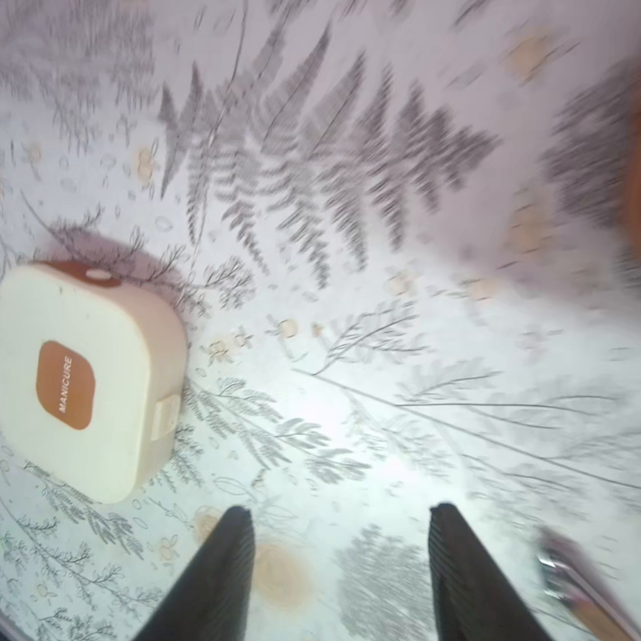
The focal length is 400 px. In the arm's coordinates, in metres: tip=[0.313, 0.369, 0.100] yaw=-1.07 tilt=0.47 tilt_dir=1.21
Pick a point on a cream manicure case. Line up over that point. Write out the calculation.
Cream manicure case: at (91, 344)
Spot straight below the gripper: (402, 406)
Offset right in the image: about -0.153 m
Offset up in the image: about 0.021 m
Image right, in the arm's axes = (cos(yaw), sin(yaw)) = (cos(-1.07), sin(-1.07)) = (0.480, -0.877)
Image up, in the arm's axes = (-sin(yaw), cos(yaw)) = (0.877, 0.480)
Move = offset right * image right + offset up * image up = -0.153 * (0.480, -0.877) + 0.021 * (0.877, 0.480) = (-0.055, 0.144) m
New position = tip + move = (0.313, 0.369) + (-0.055, 0.144) = (0.258, 0.513) m
Length of the move = sqrt((-0.055)^2 + 0.144^2) = 0.154 m
Lined up before moving (within 0.02 m)? 0.154 >= 0.02, so no
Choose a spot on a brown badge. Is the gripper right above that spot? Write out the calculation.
Brown badge: at (67, 380)
Spot straight below the gripper: (402, 406)
Offset right in the image: about -0.173 m
Offset up in the image: about 0.001 m
Image right, in the arm's axes = (cos(yaw), sin(yaw)) = (cos(-1.07), sin(-1.07)) = (0.480, -0.877)
Image up, in the arm's axes = (-sin(yaw), cos(yaw)) = (0.877, 0.480)
Move = offset right * image right + offset up * image up = -0.173 * (0.480, -0.877) + 0.001 * (0.877, 0.480) = (-0.082, 0.152) m
New position = tip + move = (0.313, 0.369) + (-0.082, 0.152) = (0.231, 0.521) m
Length of the move = sqrt((-0.082)^2 + 0.152^2) = 0.173 m
Lined up (within 0.02 m)? 0.173 >= 0.02, so no
